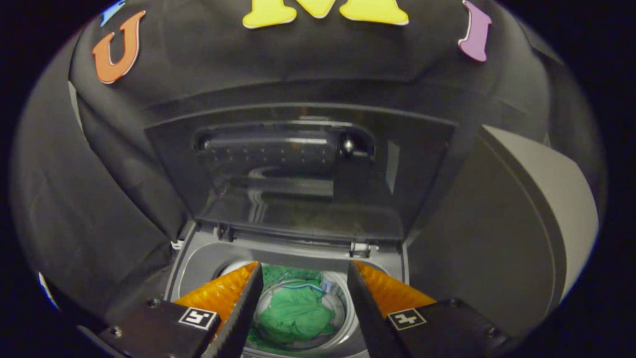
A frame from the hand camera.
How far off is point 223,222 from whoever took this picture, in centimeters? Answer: approx. 30.0 centimeters
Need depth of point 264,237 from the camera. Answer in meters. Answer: approx. 0.312 meters
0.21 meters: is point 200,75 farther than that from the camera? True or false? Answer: true
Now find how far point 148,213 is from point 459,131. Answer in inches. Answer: approx. 51.9 inches
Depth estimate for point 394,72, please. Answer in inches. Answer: approx. 15.4 inches
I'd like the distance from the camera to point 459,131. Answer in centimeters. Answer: approx. 48.9 centimeters
